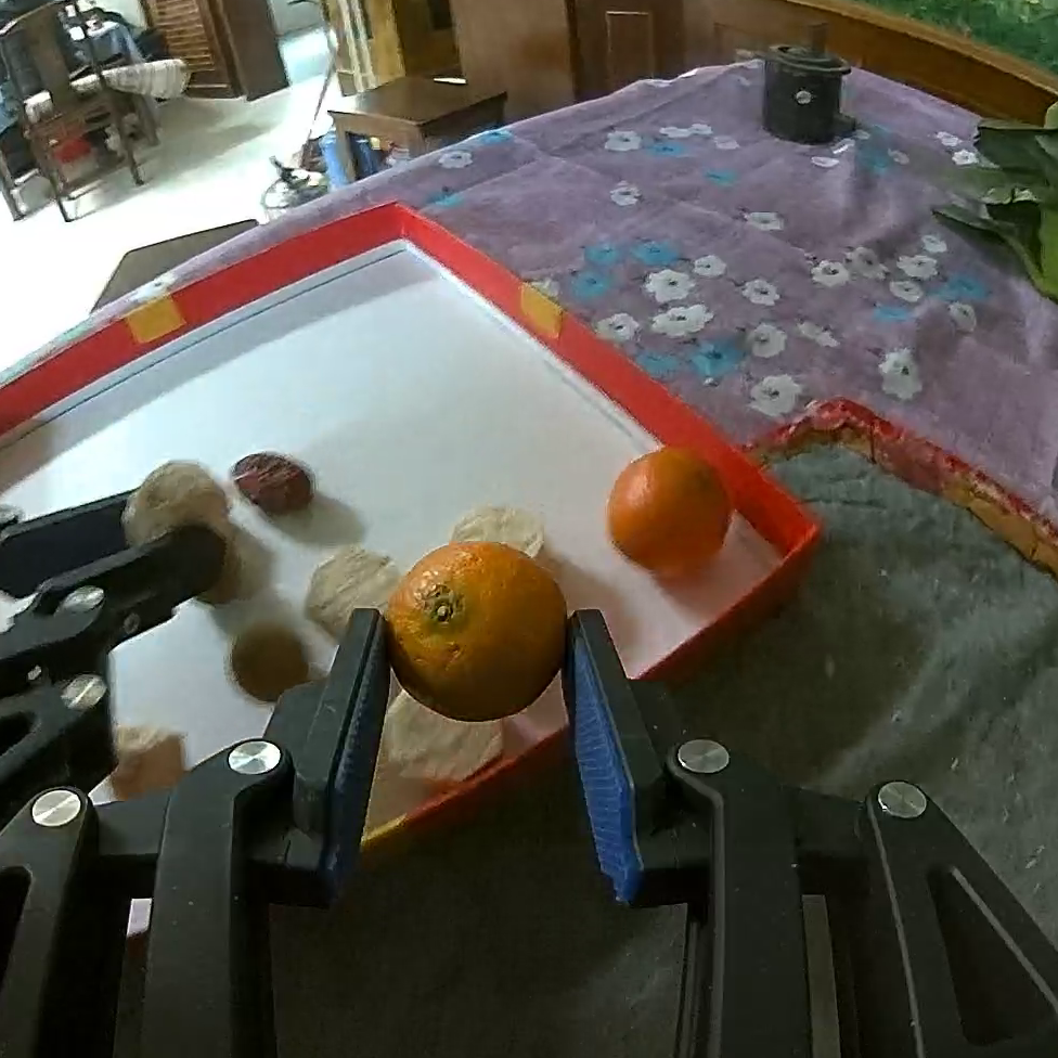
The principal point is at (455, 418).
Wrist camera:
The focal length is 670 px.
Tell me the coordinates of the wrinkled dark date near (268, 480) in the camera's frame of reference, where the axes are x right, y down, z forward, in inches.
(-2.5, 0.2, 8.2)
